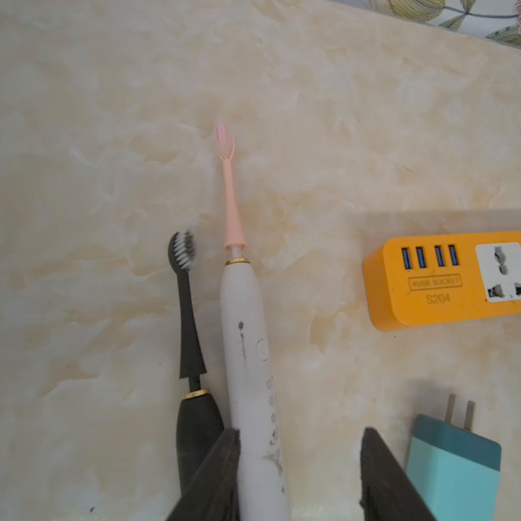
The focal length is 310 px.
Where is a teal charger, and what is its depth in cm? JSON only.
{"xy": [452, 459], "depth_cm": 15.7}
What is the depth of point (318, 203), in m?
0.21
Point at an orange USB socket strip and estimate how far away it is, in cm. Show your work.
Position in the image: (452, 277)
Endpoints: (481, 233), (492, 316)
Apparent size = √((492 - 481)² + (316 - 233)²) = 84 px
True size ≈ 4.8 cm
Depth = focal length × true size / apparent size = 310 × 4.8 / 84 = 17.7 cm
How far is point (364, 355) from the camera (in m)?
0.19
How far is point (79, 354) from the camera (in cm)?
16.2
